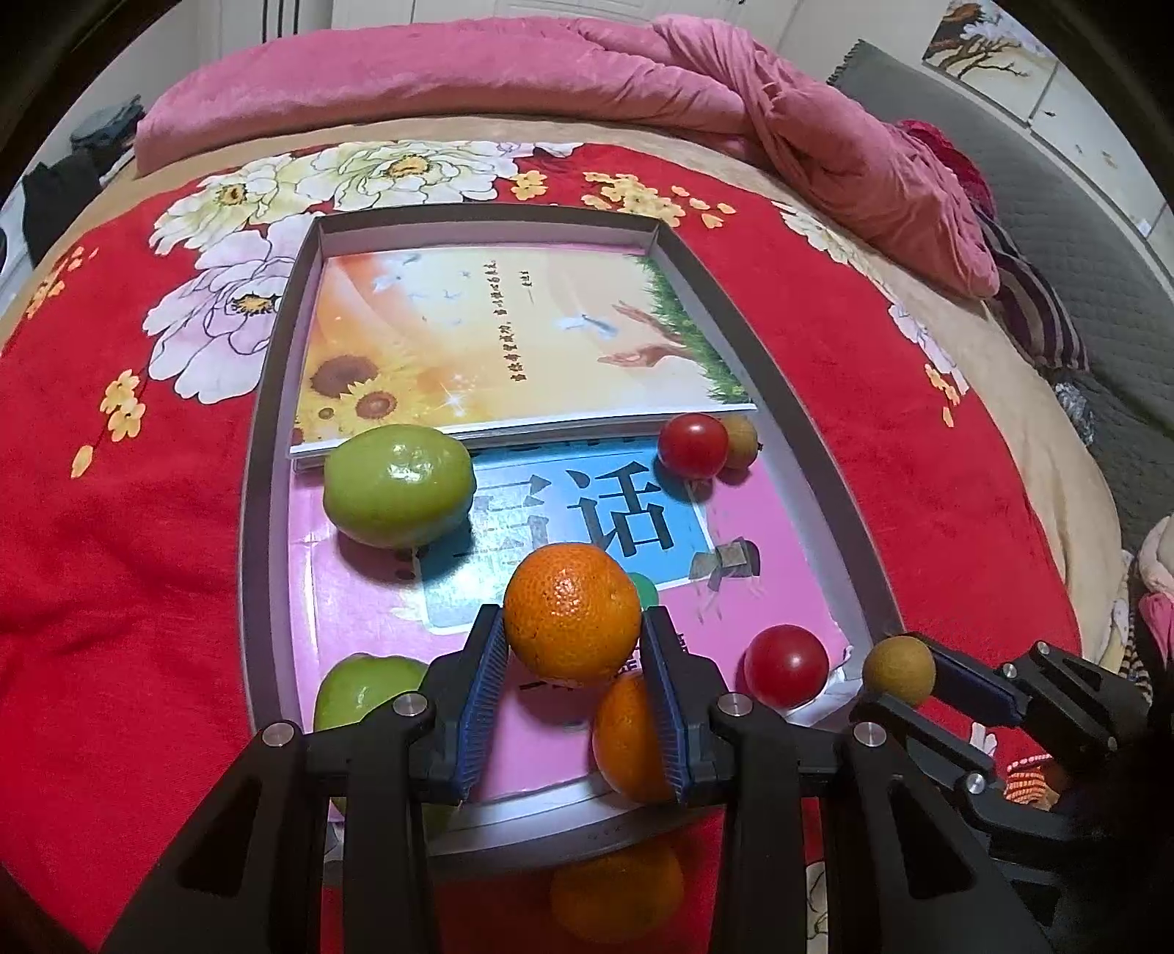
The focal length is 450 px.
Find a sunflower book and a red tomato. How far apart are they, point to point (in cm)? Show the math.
Sunflower book: at (495, 346), depth ≈ 19.4 cm
Red tomato: at (695, 442), depth ≈ 17.5 cm
Offset in the image plane ≈ 9.6 cm
Depth offset = 19.4 - 17.5 = 1.9 cm
Total distance = sqrt(offset in the image plane^2 + depth offset^2) = sqrt(9.6^2 + 1.9^2) = 9.8 cm
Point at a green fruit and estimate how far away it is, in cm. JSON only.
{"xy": [401, 485], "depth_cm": 12.7}
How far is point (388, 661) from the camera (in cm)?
10.3
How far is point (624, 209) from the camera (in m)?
0.296
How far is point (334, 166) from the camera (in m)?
0.253
